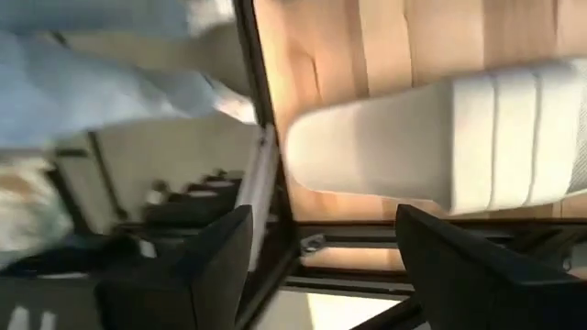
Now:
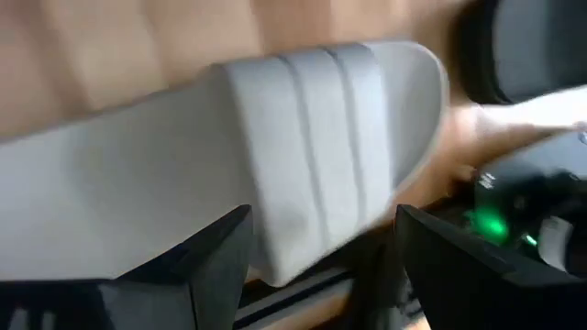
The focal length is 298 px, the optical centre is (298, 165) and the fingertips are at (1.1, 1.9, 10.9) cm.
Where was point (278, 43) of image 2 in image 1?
[500, 54]
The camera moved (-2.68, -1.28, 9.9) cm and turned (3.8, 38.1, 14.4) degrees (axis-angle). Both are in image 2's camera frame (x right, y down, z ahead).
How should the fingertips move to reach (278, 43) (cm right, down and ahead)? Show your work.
In image 1: (500, 54)
Lens distortion: small
Corrected for the turn = (500, 54) rotated by (-3.8, -38.1, -14.4) degrees = (253, 75)
Shift in y = 75 − 43 = 32 px
Pixels from centre = 75 − 165 = -90 px
Depth = (focal length × move down − pixels from centre × move ahead) / shift = (298 × (-1.28) − (-90) × 9.9) / 32 = (-381.44 − (-891)) / 32 = 509.56 / 32 = 15.9 cm
Right of the camera = (x − centre x) × depth / focal length = (278 − 298) × 15.9 / 298 = -1.1 cm
Down from the camera = (y − centre y) × depth / focal length = (43 − 165) × 15.9 / 298 = -6.5 cm
Offset = (right, down, depth) − fingertips = (-1.1, -6.5, 15.9) − (1.1, 1.9, 10.9) = (-2.2, -8.4, 5.0) cm
Between the fingers? no
